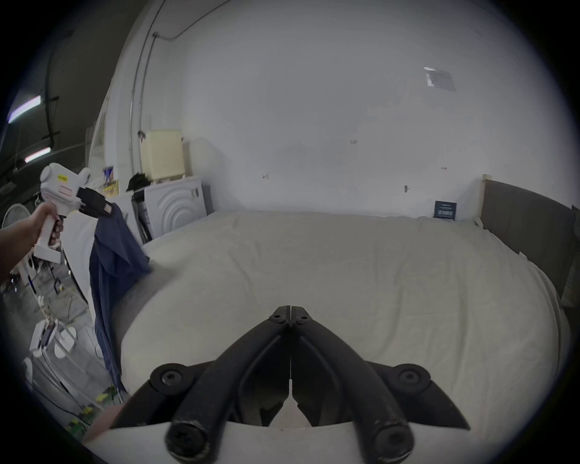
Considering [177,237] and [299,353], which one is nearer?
[299,353]

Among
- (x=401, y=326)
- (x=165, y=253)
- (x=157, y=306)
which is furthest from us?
(x=165, y=253)

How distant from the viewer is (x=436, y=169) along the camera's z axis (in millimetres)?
768

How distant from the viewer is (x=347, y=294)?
1.254 feet

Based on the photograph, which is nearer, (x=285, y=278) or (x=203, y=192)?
(x=285, y=278)

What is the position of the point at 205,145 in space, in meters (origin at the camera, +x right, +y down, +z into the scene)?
(-0.796, -0.824, 1.364)

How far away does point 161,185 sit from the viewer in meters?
0.985

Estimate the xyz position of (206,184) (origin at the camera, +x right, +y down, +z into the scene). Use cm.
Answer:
(-81.4, -47.1, 151.1)

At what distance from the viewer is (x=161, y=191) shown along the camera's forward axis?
0.996 meters

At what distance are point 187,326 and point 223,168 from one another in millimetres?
1365

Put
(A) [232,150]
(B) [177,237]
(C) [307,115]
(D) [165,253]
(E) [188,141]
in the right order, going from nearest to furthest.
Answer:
(D) [165,253], (B) [177,237], (C) [307,115], (A) [232,150], (E) [188,141]

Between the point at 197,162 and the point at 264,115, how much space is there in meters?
0.860

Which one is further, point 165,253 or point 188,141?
point 188,141

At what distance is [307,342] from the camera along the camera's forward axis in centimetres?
7.3

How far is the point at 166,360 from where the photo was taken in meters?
0.218

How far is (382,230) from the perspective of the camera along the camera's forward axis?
2.404 ft

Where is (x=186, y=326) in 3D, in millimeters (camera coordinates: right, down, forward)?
(-236, 216, 309)

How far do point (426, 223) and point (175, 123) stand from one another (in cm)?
248.6

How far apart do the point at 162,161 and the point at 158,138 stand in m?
0.214

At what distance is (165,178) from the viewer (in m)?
1.207

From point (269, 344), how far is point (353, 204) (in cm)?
111.2

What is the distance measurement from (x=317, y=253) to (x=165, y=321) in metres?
0.507

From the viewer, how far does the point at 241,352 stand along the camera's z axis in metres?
0.061
